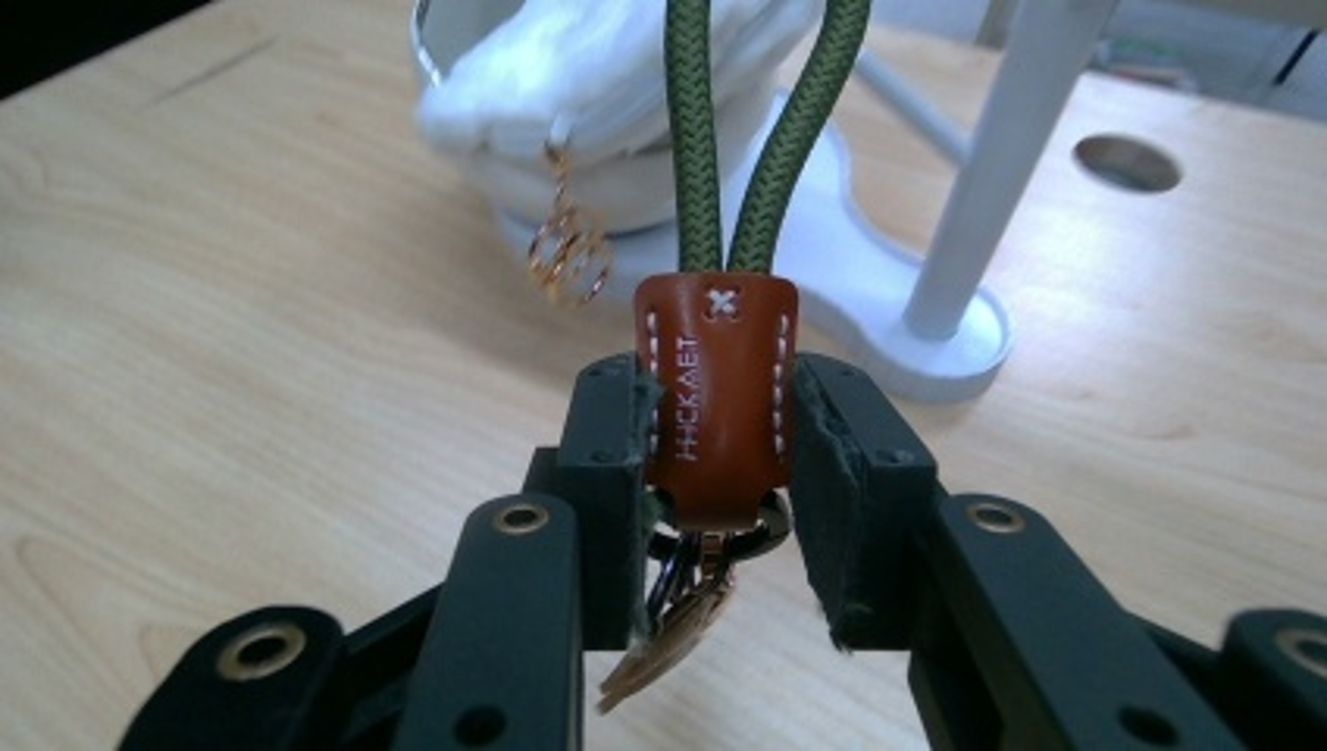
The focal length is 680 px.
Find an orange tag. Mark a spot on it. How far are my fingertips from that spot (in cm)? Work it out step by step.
Where the fingertips would meet: pixel (715, 414), depth ≈ 11.2 cm
Orange tag: pixel (715, 320), depth ≈ 8.9 cm
Ahead = object depth − fingertip depth = 8.9 − 11.2 = -2.3 cm
Right of the fingertips ≈ -0.2 cm
Down from the fingertips ≈ -1.4 cm
Distance = √(ahead² + right² + down²) = √((-2.3)² + (-0.2)² + (-1.4)²) = 2.7 cm
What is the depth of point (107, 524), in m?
0.217
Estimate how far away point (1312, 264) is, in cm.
29.1
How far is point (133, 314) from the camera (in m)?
0.274
